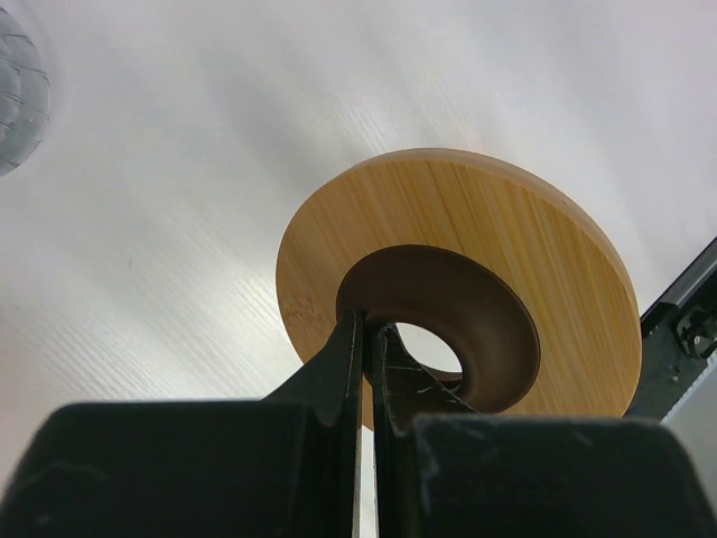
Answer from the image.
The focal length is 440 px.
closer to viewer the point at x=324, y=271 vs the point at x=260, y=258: The point at x=324, y=271.
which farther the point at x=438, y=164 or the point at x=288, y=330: The point at x=288, y=330.
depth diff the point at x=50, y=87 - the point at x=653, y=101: -7.4in.
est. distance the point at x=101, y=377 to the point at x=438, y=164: 11.3in.
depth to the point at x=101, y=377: 11.7in.
